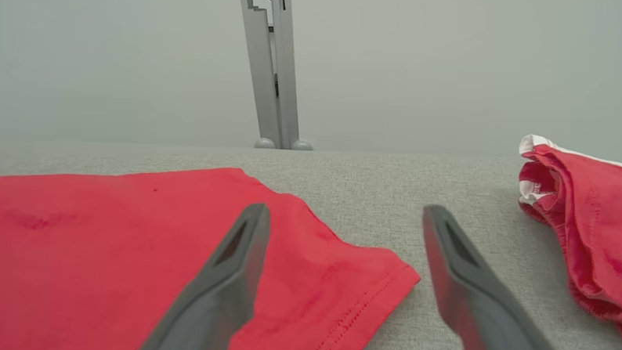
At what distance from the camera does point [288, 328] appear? 0.206 meters
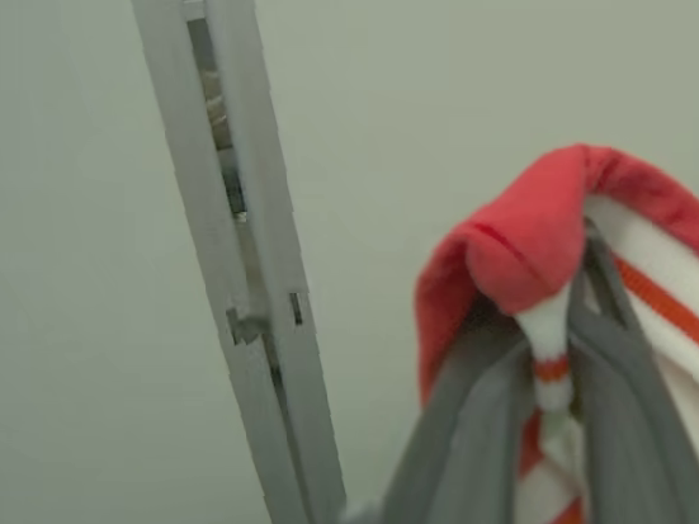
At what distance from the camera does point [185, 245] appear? 0.565 meters
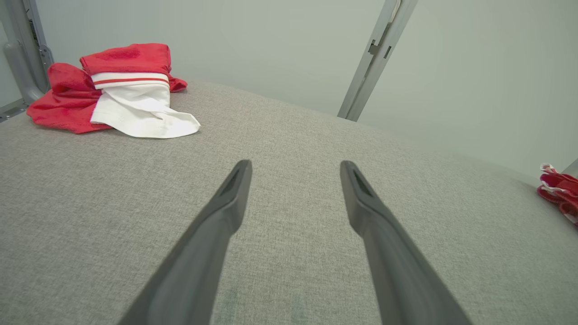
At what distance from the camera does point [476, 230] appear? 0.266 meters
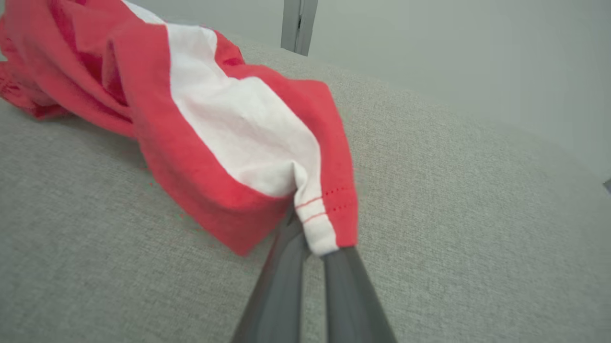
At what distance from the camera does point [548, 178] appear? 0.241 meters
